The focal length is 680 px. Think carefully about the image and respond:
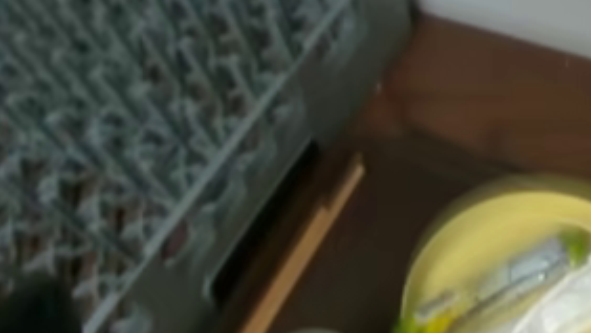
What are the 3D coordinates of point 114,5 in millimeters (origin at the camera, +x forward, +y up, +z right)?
(730, 169, -186)

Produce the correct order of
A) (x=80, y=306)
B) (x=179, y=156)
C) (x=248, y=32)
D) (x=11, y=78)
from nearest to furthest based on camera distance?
(x=80, y=306) < (x=179, y=156) < (x=248, y=32) < (x=11, y=78)

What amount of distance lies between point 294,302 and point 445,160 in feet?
0.52

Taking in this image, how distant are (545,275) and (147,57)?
43.2cm

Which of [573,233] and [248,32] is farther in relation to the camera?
[248,32]

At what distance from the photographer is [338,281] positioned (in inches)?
20.29

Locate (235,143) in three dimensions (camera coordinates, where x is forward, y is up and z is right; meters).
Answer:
(0.488, 0.017, -0.040)

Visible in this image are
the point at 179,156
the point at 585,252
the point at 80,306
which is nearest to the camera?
the point at 585,252

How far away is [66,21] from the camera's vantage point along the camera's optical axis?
2.426 feet

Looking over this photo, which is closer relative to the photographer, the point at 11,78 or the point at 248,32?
the point at 248,32

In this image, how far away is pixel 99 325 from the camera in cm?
45.1

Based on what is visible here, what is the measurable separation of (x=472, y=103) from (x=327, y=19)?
0.472ft

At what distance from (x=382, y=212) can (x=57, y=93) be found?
352 mm

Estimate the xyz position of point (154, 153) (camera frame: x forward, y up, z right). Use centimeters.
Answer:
(61.8, 1.3, -11.9)

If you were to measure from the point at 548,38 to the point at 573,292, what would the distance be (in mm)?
240

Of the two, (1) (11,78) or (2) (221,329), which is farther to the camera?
(1) (11,78)

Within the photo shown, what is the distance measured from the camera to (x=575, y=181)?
495mm

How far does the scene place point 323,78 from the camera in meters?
0.55

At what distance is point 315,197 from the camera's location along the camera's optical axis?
558 millimetres

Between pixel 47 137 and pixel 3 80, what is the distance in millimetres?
106

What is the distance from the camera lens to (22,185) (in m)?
0.64

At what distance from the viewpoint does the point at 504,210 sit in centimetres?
47.9

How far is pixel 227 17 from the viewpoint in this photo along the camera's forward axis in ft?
2.21
